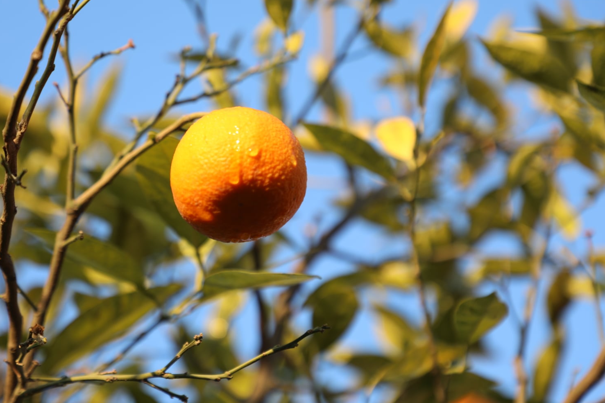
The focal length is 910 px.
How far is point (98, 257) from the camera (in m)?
0.526
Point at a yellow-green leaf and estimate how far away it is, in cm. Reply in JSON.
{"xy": [432, 57], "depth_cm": 57.7}
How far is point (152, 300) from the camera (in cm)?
55.5
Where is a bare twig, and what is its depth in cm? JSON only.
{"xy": [162, 374], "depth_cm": 43.9}
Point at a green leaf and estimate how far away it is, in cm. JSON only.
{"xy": [102, 325], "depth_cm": 55.4}
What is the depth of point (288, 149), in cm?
46.7
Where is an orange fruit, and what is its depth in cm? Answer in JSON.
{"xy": [237, 174], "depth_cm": 45.7}
